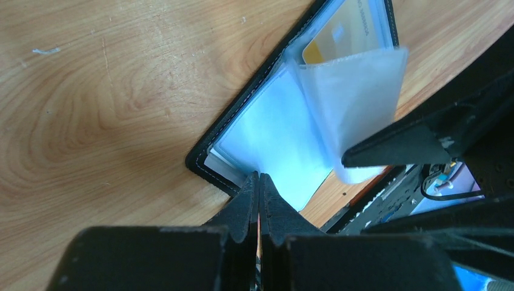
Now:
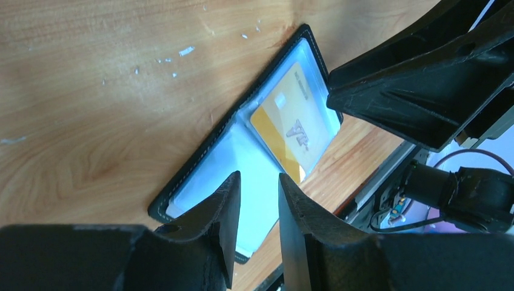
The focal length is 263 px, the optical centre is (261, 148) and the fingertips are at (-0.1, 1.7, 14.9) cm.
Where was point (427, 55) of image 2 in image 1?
out of view
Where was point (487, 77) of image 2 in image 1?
out of view
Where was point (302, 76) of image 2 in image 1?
[365, 4]
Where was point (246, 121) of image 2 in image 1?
[297, 57]
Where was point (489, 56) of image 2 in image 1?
out of view
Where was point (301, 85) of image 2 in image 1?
[363, 15]
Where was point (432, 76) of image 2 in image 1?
out of view
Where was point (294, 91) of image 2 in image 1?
[354, 21]
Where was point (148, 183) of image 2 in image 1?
[195, 120]
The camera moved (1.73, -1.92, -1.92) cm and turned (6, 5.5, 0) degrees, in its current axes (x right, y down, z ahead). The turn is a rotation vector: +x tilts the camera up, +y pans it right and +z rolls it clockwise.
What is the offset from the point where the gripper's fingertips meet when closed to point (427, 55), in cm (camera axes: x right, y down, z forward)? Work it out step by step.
Match in image 1: out of view, so can't triangulate
Depth ≈ 15.2 cm
Right of the camera = (x − centre x) × depth ÷ focal length = (427 − 261) × 15.2 ÷ 263 = 9.6 cm
Down from the camera = (y − centre y) × depth ÷ focal length = (55 − 148) × 15.2 ÷ 263 = -5.4 cm
From the fingertips = (right, down, depth) − fingertips = (9.6, -5.4, 15.2) − (-0.1, 1.7, 14.9) = (9.7, -7.1, 0.3) cm
Would closing now pinch that exact spot? no
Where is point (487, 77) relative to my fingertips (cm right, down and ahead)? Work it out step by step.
Match in image 1: out of view, so can't triangulate
Depth ≈ 14.3 cm
Right of the camera ≈ 12.5 cm
Down from the camera ≈ -3.9 cm
From the fingertips = (right, down, depth) − fingertips = (12.5, -3.9, 14.3) − (-0.1, 1.7, 14.9) = (12.6, -5.6, -0.6) cm
Would closing now pinch that exact spot? no
